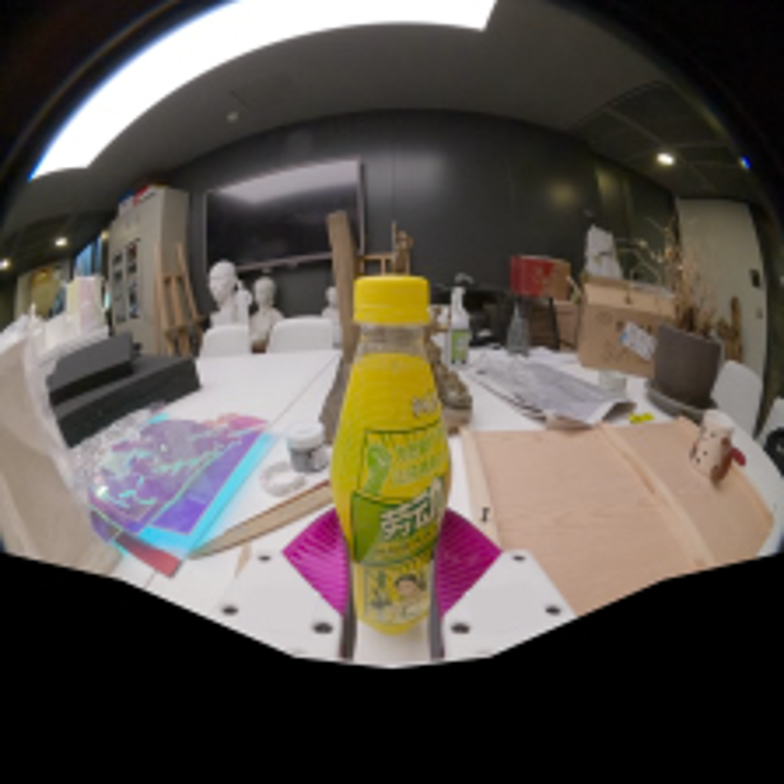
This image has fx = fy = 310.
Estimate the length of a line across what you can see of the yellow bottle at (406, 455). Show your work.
Real size ≈ 4.2 cm
Edge pixels: (334, 455), (446, 455)
Size in the image = 446 - 334 = 112 px
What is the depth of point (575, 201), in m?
2.047
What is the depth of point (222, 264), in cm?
208.9
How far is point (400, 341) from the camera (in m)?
0.105
